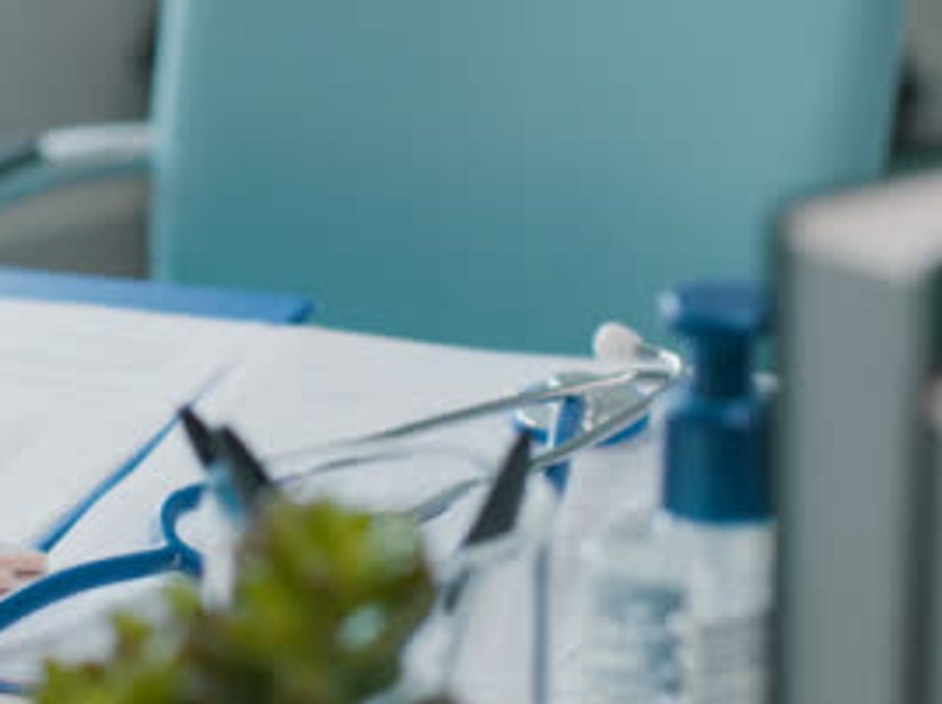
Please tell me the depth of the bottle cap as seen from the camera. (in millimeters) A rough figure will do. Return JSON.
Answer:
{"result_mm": 805}
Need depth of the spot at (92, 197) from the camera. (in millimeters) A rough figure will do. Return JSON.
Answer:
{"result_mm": 1487}
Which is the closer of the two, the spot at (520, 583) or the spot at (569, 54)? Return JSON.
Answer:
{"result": "spot at (520, 583)"}
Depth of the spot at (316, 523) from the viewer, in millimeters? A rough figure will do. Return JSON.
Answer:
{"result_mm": 682}
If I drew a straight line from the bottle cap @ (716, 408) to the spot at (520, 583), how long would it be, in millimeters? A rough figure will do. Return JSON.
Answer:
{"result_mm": 69}
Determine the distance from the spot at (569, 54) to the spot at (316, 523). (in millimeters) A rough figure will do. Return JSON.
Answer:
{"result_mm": 778}
